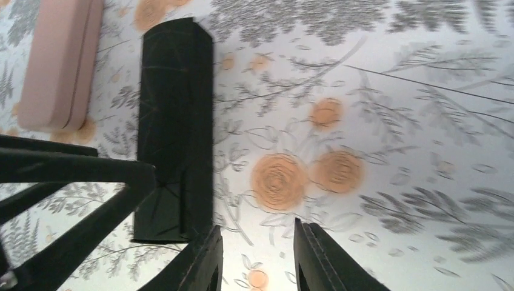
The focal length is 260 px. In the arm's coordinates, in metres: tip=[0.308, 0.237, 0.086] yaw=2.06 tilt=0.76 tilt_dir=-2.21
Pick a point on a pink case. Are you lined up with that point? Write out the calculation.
Pink case: at (56, 92)
Where the gripper would land if it went straight down: (312, 227)
Offset right in the picture ≈ -0.233 m
Offset up in the picture ≈ 0.123 m
Picture right, in the arm's axes = (cos(yaw), sin(yaw)) = (cos(2.06), sin(2.06)) = (-0.470, 0.883)
Picture up, in the arm's axes = (-sin(yaw), cos(yaw)) = (-0.883, -0.470)
Move = offset right · picture right + offset up · picture up = -0.233 · (-0.470, 0.883) + 0.123 · (-0.883, -0.470) = (0.001, -0.264) m
New position = tip + move = (0.308, 0.237) + (0.001, -0.264) = (0.309, -0.027) m
Length of the move = √(0.001² + (-0.264)²) = 0.264 m
Lined up (within 0.02 m)? 0.264 ≥ 0.02, so no
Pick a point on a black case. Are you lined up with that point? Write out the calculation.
Black case: at (174, 214)
Where the gripper would land if it went straight down: (312, 227)
Offset right in the picture ≈ -0.083 m
Offset up in the picture ≈ 0.009 m
Picture right, in the arm's axes = (cos(yaw), sin(yaw)) = (cos(2.06), sin(2.06)) = (-0.470, 0.883)
Picture up, in the arm's axes = (-sin(yaw), cos(yaw)) = (-0.883, -0.470)
Move = offset right · picture right + offset up · picture up = -0.083 · (-0.470, 0.883) + 0.009 · (-0.883, -0.470) = (0.031, -0.078) m
New position = tip + move = (0.308, 0.237) + (0.031, -0.078) = (0.339, 0.159) m
Length of the move = √(0.031² + (-0.078)²) = 0.084 m
Lined up (within 0.02 m)? 0.084 ≥ 0.02, so no
